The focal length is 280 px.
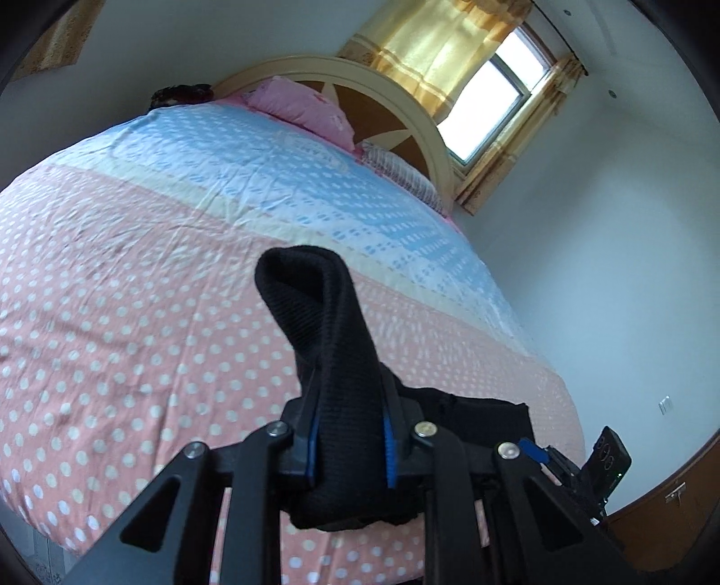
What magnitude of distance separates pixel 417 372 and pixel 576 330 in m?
1.751

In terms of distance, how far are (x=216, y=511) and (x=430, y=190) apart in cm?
178.3

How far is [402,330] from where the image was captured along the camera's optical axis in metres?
0.428

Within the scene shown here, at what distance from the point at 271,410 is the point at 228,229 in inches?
10.16

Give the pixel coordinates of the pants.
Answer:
(324, 324)

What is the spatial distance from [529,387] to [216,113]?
4.337 feet

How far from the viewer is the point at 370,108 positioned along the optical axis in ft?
4.730

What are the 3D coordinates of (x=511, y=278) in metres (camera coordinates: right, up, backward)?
(1.362, 0.241, -2.057)

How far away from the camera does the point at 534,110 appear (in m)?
1.393

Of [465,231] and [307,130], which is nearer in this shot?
[307,130]

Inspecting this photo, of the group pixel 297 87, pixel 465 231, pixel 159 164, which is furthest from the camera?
pixel 465 231

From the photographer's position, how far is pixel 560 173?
1.703 m

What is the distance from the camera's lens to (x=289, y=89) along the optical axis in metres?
1.029

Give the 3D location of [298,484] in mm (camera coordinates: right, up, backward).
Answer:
(-15, -49, -63)

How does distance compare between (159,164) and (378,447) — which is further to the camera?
(159,164)

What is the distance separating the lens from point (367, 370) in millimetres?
96

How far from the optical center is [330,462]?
2.80 inches

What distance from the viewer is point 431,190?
1.570 meters
